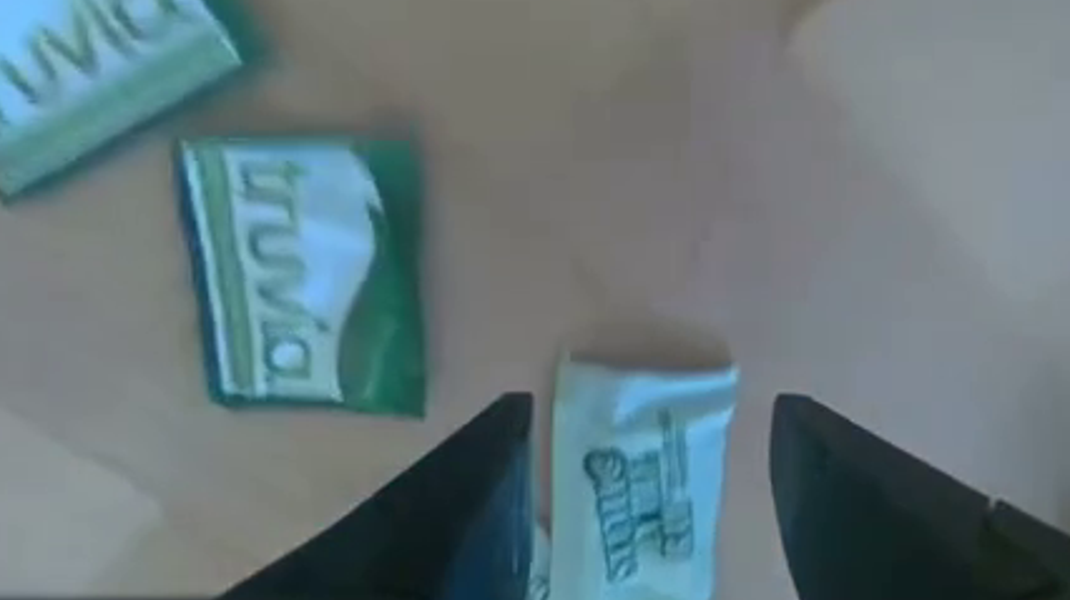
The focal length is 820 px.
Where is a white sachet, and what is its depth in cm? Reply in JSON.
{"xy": [639, 420], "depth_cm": 15.5}
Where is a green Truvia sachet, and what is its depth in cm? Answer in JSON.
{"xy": [36, 3], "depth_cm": 11.7}
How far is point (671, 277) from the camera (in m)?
0.144
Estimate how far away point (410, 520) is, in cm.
6.7
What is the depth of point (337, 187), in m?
0.132
